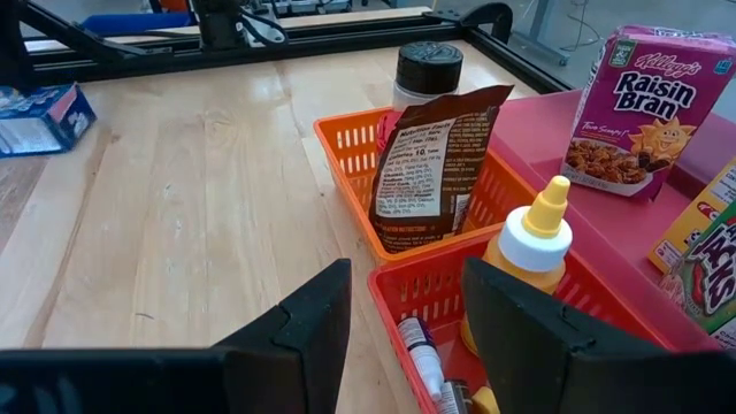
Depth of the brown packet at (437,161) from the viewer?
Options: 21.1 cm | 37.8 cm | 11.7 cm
21.1 cm
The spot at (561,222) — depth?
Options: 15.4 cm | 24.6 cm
15.4 cm
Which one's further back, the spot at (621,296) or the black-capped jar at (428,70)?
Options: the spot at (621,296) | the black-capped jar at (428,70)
the black-capped jar at (428,70)
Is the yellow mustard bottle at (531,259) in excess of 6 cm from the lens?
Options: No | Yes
Yes
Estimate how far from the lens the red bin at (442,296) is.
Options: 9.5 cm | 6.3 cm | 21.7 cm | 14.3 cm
21.7 cm
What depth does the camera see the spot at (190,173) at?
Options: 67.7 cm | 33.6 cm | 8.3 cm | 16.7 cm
33.6 cm
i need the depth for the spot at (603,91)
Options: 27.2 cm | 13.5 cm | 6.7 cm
27.2 cm
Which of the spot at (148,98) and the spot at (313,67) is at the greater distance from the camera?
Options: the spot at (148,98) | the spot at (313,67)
the spot at (313,67)
